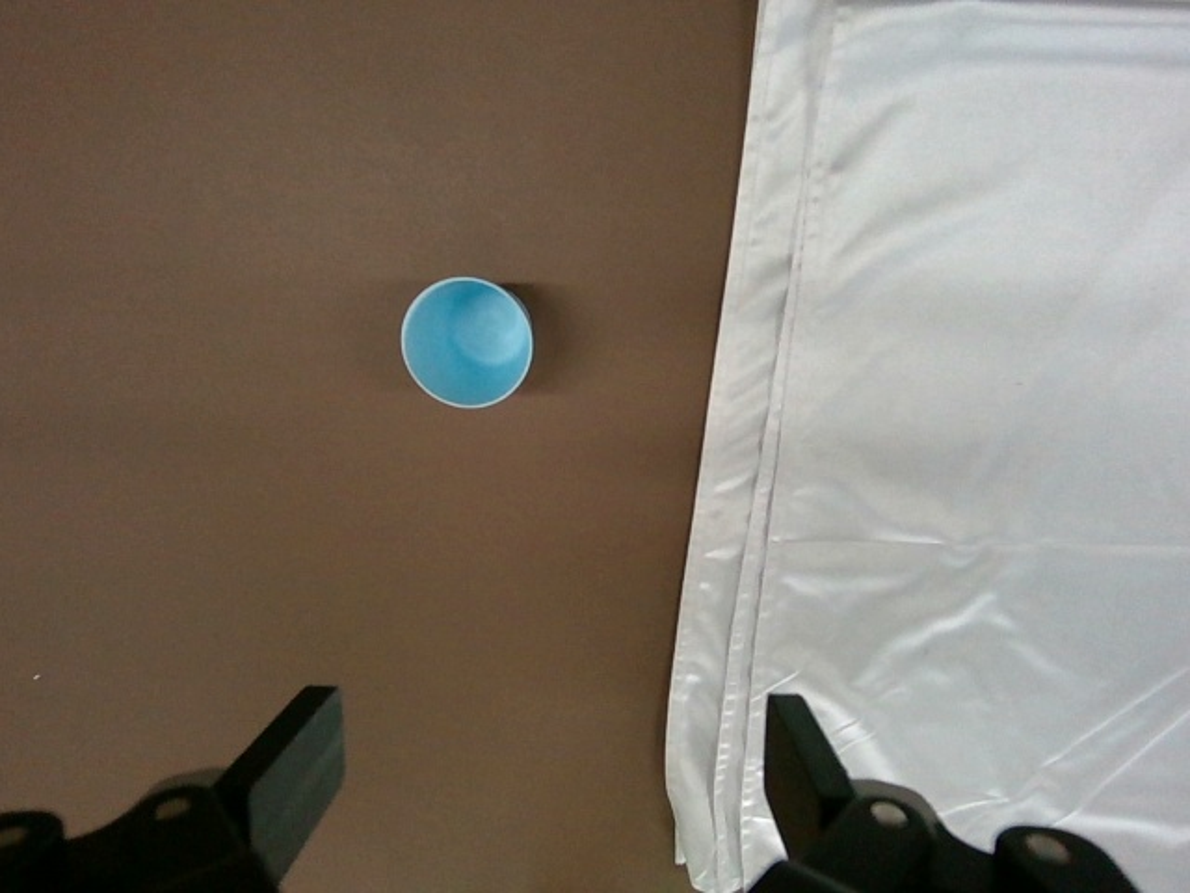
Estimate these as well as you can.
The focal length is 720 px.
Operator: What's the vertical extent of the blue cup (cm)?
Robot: about 6.2 centimeters
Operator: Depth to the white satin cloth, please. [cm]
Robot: about 52.3 centimeters
